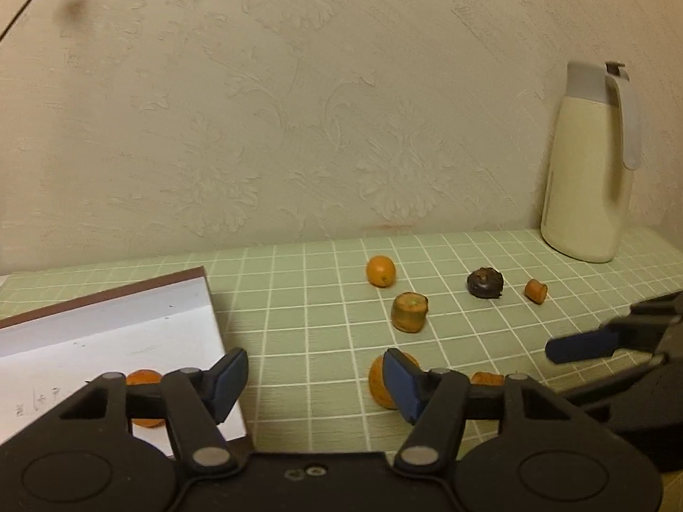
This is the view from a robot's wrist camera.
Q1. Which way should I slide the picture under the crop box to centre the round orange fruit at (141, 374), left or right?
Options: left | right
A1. right

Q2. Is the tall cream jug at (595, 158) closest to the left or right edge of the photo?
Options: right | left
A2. right

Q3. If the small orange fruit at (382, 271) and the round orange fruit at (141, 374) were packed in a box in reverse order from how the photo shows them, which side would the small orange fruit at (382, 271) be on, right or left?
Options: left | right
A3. left

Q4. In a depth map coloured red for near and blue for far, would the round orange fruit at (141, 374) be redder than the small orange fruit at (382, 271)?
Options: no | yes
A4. yes

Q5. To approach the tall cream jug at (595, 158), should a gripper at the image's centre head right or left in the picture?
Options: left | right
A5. right

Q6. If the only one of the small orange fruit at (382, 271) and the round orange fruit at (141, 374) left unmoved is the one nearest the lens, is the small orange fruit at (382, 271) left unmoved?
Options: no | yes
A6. no

